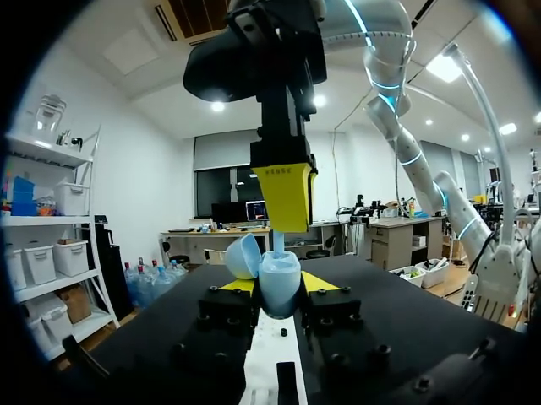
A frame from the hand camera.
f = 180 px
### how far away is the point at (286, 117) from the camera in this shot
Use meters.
0.078 m, roughly.

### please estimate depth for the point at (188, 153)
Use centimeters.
It's 300.7 cm away.

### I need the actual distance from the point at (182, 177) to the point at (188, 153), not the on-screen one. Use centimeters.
About 49.3 cm apart.

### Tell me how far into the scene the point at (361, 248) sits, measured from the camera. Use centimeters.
Estimated at 217.7 cm.

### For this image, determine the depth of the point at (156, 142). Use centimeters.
The point at (156, 142) sits about 219.2 cm away.

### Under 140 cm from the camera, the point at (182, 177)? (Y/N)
N

